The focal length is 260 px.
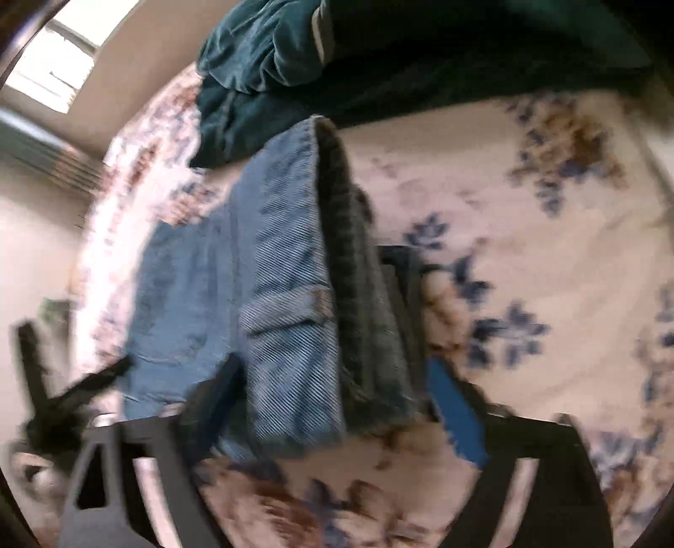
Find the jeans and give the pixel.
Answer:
(274, 274)

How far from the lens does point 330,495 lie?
0.22 metres

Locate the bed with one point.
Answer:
(527, 232)

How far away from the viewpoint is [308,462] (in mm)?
237

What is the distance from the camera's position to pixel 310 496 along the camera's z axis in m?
0.22

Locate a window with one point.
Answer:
(51, 63)

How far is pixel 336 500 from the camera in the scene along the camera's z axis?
21.6cm

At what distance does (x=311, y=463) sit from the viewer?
23.5 centimetres

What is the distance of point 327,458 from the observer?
0.23m
